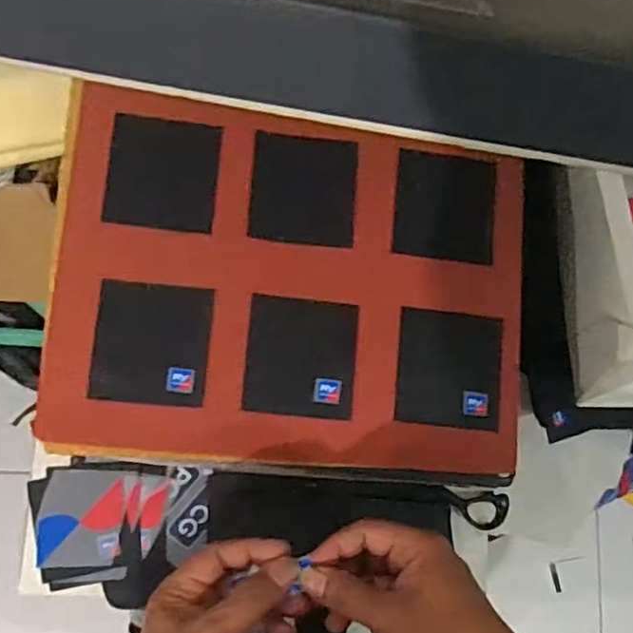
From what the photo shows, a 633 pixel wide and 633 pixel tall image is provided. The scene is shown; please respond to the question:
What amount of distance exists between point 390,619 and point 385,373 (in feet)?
0.786

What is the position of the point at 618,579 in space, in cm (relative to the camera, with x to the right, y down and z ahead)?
(61.0, 52.8, 119.6)

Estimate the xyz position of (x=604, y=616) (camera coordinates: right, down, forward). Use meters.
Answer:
(0.578, 0.597, 1.174)

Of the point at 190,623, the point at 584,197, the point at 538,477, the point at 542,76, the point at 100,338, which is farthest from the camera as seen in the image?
the point at 538,477

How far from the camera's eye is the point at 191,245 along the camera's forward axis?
0.563m

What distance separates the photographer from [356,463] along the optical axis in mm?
517

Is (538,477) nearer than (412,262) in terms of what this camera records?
No

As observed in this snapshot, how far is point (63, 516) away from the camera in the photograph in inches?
24.51

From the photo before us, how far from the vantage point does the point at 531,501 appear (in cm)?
80.4

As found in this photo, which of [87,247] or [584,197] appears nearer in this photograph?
[87,247]

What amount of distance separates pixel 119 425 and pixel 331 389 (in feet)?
0.562

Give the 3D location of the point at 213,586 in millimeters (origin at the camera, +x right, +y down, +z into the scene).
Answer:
(-61, 159, 361)

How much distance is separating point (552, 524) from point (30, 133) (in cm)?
75.8

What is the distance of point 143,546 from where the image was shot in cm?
62.0

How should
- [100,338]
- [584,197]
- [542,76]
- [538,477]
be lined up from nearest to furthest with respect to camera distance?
[542,76] → [100,338] → [584,197] → [538,477]

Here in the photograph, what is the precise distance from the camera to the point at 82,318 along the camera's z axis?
53.2 centimetres

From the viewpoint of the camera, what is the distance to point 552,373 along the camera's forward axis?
70.2cm

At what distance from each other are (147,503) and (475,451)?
328 mm

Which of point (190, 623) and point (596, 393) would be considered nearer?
point (190, 623)

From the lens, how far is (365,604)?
1.102 ft

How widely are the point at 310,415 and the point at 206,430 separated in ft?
0.278

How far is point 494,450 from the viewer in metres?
0.524

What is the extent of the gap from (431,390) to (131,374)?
246mm
